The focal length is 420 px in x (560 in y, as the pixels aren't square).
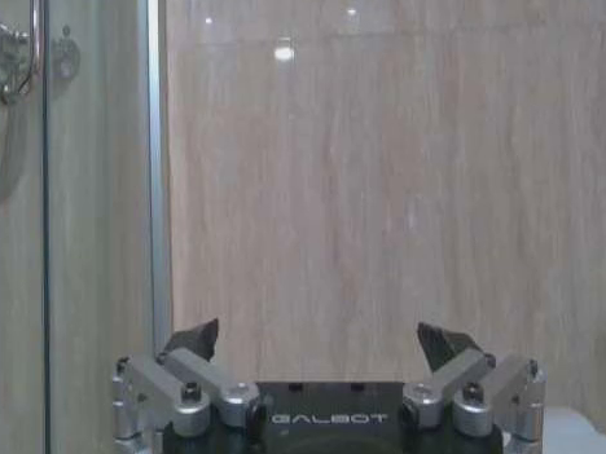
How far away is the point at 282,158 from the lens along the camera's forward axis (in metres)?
0.922

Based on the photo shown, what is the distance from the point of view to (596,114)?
0.916 meters

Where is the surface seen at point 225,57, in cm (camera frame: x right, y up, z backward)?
(-17.6, 28.7, -93.6)

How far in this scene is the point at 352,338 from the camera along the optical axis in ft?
2.927

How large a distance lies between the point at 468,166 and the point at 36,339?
81.9 centimetres

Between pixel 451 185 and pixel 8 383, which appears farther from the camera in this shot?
pixel 451 185

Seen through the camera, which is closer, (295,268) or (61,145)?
(61,145)

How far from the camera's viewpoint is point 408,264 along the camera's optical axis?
35.67 inches

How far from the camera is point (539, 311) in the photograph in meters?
0.901

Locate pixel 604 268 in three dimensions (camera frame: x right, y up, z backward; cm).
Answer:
(64.2, -6.6, -90.1)

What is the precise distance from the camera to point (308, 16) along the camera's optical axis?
936 millimetres

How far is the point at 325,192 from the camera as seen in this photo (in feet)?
3.008

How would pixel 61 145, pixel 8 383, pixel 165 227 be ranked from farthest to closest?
pixel 165 227, pixel 61 145, pixel 8 383

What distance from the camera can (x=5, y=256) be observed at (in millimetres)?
453

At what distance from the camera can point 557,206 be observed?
0.912 meters

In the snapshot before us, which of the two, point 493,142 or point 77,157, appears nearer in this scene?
point 77,157

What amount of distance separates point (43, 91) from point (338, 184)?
56.8 cm

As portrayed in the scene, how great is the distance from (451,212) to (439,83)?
0.217m

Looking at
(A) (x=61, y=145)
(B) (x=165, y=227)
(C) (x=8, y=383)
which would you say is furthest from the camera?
(B) (x=165, y=227)

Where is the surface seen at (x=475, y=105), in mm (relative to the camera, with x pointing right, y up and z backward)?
(380, 203, -925)

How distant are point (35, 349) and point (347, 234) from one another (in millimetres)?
590

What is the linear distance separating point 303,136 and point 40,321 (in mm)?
577

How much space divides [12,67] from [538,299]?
0.975 metres
